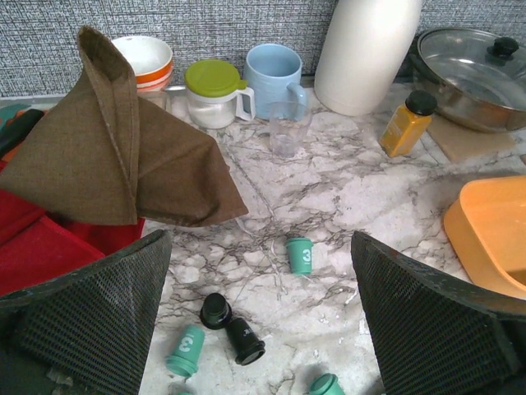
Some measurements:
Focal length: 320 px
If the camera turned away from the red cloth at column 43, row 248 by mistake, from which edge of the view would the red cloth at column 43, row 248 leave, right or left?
left

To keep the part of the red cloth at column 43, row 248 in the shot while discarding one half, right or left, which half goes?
right

